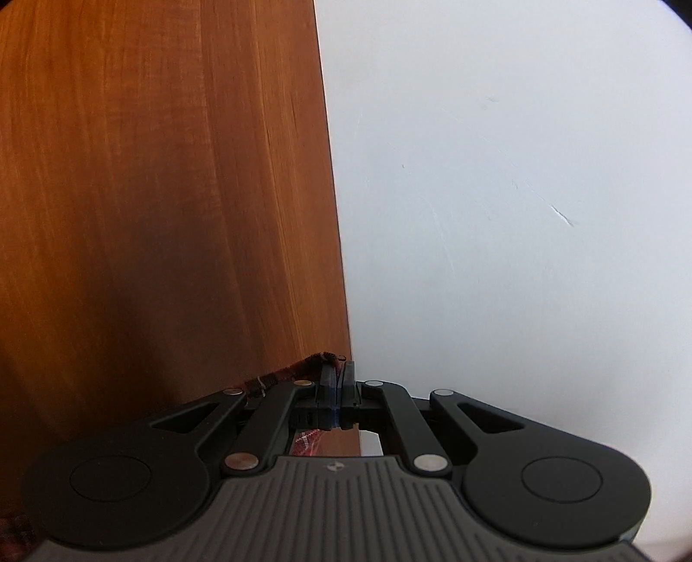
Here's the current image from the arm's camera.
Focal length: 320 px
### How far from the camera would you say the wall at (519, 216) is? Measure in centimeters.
30.7 cm

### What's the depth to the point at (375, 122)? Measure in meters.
0.337 m

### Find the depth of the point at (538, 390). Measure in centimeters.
37.5 cm

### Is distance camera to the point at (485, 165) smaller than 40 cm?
Yes

